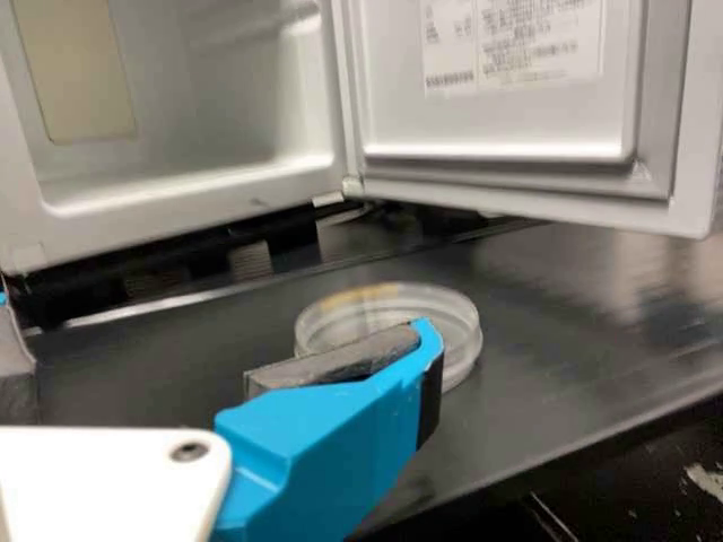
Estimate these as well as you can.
The z-distance from the camera to the point at (410,288) is 12 inches.
Between the point at (357,192) and the point at (673,139), the one that lies farther from the camera is the point at (357,192).
Along the camera's viewing axis, the point at (174,244) is 16 inches out.
The distance between the camera and the point at (641,393) comes out to 8 inches.
Relative to the camera, the point at (63,110) sits at a depth of 23 inches.
From the viewpoint of this photo, the point at (459,378) is 9 inches away.
